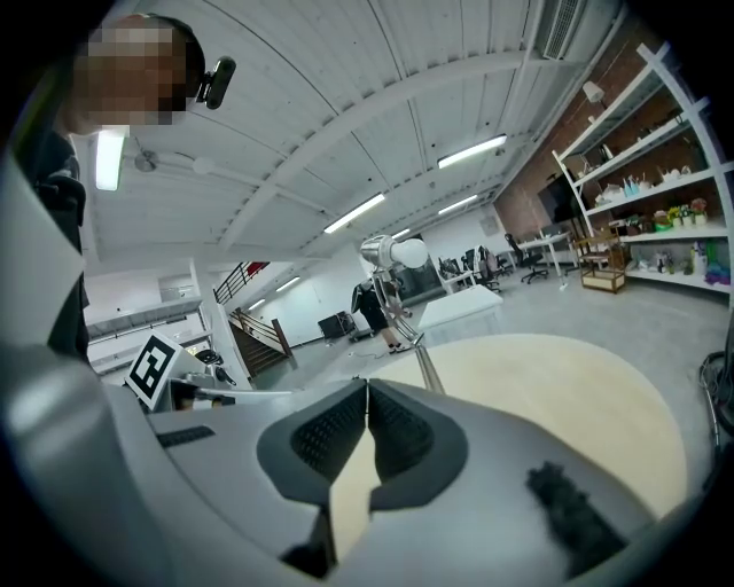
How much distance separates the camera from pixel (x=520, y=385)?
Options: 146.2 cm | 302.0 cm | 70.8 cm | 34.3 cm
34.3 cm
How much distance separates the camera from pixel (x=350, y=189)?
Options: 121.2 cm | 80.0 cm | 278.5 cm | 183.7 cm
278.5 cm
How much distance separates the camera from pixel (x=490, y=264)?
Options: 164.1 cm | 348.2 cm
348.2 cm
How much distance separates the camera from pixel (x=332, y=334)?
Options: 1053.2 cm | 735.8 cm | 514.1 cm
514.1 cm
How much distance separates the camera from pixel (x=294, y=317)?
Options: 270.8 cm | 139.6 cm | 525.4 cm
525.4 cm
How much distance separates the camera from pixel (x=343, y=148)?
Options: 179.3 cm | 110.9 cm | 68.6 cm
179.3 cm
